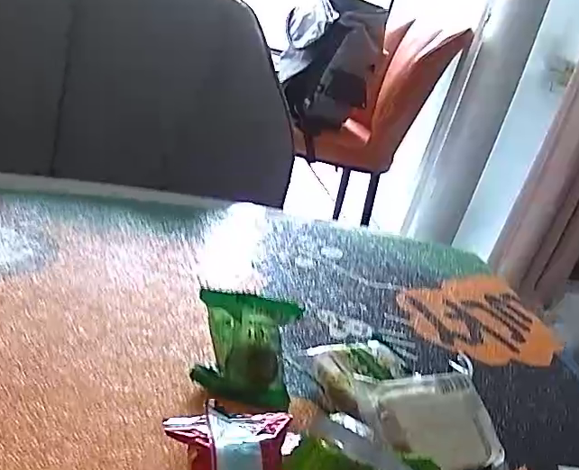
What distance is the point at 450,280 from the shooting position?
0.555 meters

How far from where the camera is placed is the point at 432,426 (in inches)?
12.43

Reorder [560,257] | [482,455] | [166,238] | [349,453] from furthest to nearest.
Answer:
[560,257], [166,238], [482,455], [349,453]

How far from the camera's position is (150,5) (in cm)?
68.7

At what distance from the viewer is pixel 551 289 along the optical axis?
6.485 ft

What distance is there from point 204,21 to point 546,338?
1.523 feet

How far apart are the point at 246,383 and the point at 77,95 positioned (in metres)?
0.462

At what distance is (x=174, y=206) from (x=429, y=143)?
167.0cm

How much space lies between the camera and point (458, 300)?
52.7 centimetres

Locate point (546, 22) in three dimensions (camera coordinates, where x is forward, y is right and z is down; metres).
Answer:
(1.795, 0.742, -0.647)

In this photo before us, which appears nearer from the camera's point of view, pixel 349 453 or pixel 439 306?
pixel 349 453

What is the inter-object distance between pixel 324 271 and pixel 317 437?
9.05 inches

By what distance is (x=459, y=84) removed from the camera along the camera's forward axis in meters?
1.975

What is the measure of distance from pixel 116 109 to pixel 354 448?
522mm

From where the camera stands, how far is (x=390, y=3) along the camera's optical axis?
253.3 cm

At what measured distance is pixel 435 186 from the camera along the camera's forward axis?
2026 mm

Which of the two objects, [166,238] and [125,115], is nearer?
[166,238]

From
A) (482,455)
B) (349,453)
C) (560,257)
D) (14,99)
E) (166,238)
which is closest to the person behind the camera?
(349,453)

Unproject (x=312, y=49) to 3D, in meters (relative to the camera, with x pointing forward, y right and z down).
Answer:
(1.930, 0.072, -0.548)

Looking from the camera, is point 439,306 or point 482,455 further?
point 439,306

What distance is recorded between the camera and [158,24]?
68.7cm

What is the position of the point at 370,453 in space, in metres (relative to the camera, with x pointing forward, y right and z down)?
(0.261, 0.034, 0.088)

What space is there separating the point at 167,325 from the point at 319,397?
0.097 meters
